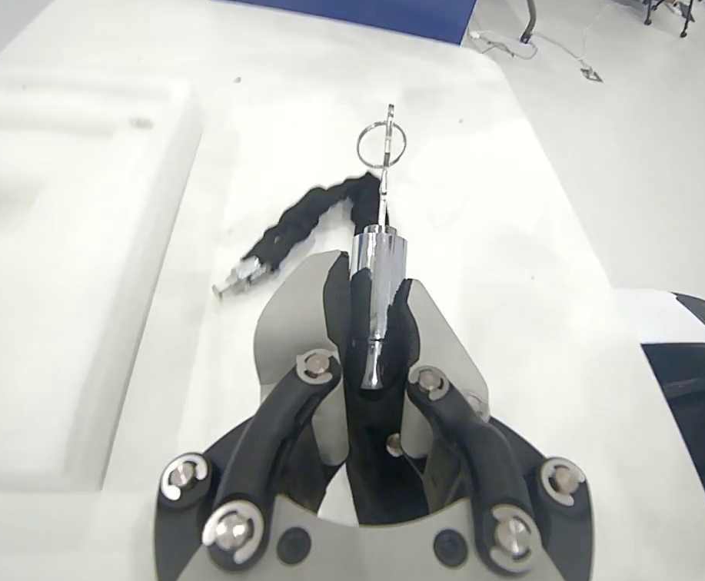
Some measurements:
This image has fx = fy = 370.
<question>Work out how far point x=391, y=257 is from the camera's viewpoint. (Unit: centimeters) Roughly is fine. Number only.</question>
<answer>12</answer>
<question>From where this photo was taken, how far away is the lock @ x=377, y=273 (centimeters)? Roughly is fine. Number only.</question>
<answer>12</answer>
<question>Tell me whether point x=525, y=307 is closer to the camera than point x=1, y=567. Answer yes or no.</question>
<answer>No</answer>
